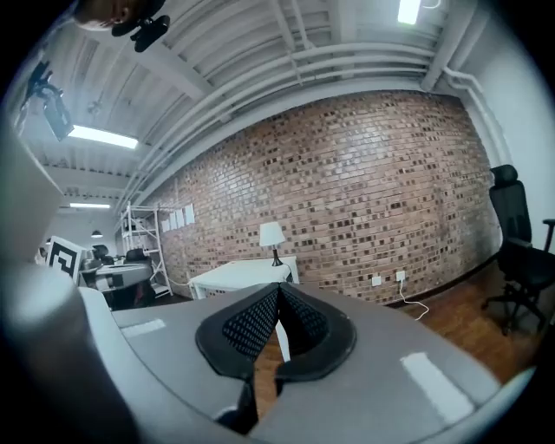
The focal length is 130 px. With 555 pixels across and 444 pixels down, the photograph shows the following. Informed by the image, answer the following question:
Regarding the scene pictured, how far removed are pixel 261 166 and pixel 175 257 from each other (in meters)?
2.270

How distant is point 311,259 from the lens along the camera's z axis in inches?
48.98

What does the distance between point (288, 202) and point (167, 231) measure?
2.447m

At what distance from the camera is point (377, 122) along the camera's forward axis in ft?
3.247

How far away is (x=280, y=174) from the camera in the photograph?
1.342m

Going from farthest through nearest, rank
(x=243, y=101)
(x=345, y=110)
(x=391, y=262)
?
1. (x=243, y=101)
2. (x=345, y=110)
3. (x=391, y=262)

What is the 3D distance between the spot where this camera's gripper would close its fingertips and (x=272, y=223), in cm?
94.7

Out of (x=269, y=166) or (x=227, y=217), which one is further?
(x=227, y=217)

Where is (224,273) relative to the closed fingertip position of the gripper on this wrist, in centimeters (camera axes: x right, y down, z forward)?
(-48.7, 43.8, 98.4)

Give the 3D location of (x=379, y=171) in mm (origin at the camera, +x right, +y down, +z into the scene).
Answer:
(954, -458, 1022)

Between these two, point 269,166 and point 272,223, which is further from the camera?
point 269,166

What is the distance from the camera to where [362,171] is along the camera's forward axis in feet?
3.541

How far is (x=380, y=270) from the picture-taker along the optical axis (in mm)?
1021

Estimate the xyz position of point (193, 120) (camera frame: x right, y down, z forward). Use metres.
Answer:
(-1.238, -1.454, 1.441)

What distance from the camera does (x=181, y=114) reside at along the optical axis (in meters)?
1.450

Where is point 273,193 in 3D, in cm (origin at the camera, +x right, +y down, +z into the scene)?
(-5.3, -27.3, 137.0)

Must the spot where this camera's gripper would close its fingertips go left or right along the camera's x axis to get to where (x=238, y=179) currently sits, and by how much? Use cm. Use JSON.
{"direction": "left", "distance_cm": 47.4}

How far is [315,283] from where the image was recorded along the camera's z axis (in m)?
1.230

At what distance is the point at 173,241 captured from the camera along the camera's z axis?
2044 millimetres

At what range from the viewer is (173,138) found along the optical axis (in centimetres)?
162.8

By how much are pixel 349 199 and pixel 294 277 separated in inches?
35.57

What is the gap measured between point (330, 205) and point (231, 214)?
1142 millimetres

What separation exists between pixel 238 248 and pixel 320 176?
1.226m

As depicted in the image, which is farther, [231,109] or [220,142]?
[220,142]

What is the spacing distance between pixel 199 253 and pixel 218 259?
0.408m

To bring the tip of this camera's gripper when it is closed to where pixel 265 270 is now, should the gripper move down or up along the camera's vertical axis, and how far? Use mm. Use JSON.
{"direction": "down", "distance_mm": 354}

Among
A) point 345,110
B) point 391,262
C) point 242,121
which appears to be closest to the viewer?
point 391,262
